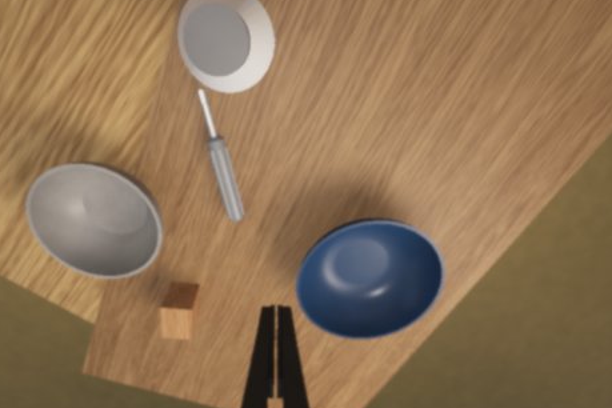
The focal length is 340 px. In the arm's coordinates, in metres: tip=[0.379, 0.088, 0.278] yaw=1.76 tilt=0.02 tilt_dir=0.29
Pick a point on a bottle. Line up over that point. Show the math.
Bottle: pixel (226, 38)
Where the gripper would land: (277, 151)
Offset right in the picture ≈ -0.025 m
Offset up in the picture ≈ 0.083 m
Picture right, in the arm's axes = (cos(yaw), sin(yaw)) = (cos(1.76), sin(1.76)) = (-0.188, 0.982)
Picture up, in the arm's axes = (-sin(yaw), cos(yaw)) = (-0.982, -0.188)
Move = offset right × picture right + offset up × picture up = -0.025 × (-0.188, 0.982) + 0.083 × (-0.982, -0.188) = (-0.077, -0.040) m
Target = tip + move = (0.379, 0.088) + (-0.077, -0.040) = (0.302, 0.048) m
Distance to move = √((-0.077)² + (-0.040)²) = 0.087 m
Lined up to begin with (within 0.02 m)? 0.087 ≥ 0.02, so no
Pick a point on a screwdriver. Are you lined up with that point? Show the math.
Screwdriver: pixel (222, 164)
Where the gripper would land: (277, 151)
Offset right in the picture ≈ -0.046 m
Offset up in the picture ≈ -0.007 m
Picture right, in the arm's axes = (cos(yaw), sin(yaw)) = (cos(1.76), sin(1.76)) = (-0.188, 0.982)
Picture up, in the arm's axes = (-sin(yaw), cos(yaw)) = (-0.982, -0.188)
Move = offset right × picture right + offset up × picture up = -0.046 × (-0.188, 0.982) + (-0.007) × (-0.982, -0.188) = (0.016, -0.044) m
Target = tip + move = (0.379, 0.088) + (0.016, -0.044) = (0.395, 0.044) m
Distance to move = √(0.016² + (-0.044)²) = 0.047 m
Lined up (within 0.02 m)? 0.047 ≥ 0.02, so no
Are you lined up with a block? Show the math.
Block: pixel (180, 311)
Where the gripper would land: (277, 151)
Offset right in the picture ≈ -0.091 m
Offset up in the picture ≈ -0.146 m
Picture right, in the arm's axes = (cos(yaw), sin(yaw)) = (cos(1.76), sin(1.76)) = (-0.188, 0.982)
Picture up, in the arm's axes = (-sin(yaw), cos(yaw)) = (-0.982, -0.188)
Move = offset right × picture right + offset up × picture up = -0.091 × (-0.188, 0.982) + (-0.146) × (-0.982, -0.188) = (0.160, -0.062) m
Target = tip + move = (0.379, 0.088) + (0.160, -0.062) = (0.539, 0.026) m
Distance to move = √(0.160² + (-0.062)²) = 0.172 m
Lined up (within 0.02 m)? 0.172 ≥ 0.02, so no
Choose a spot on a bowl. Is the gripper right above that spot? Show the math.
Bowl: pixel (370, 279)
Where the gripper would land: (277, 151)
Offset right in the picture ≈ 0.099 m
Offset up in the picture ≈ -0.134 m
Picture right, in the arm's axes = (cos(yaw), sin(yaw)) = (cos(1.76), sin(1.76)) = (-0.188, 0.982)
Picture up, in the arm's axes = (-sin(yaw), cos(yaw)) = (-0.982, -0.188)
Move = offset right × picture right + offset up × picture up = 0.099 × (-0.188, 0.982) + (-0.134) × (-0.982, -0.188) = (0.113, 0.122) m
Target = tip + move = (0.379, 0.088) + (0.113, 0.122) = (0.492, 0.210) m
Distance to move = √(0.113² + 0.122²) = 0.166 m
Lined up (within 0.02 m)? 0.166 ≥ 0.02, so no
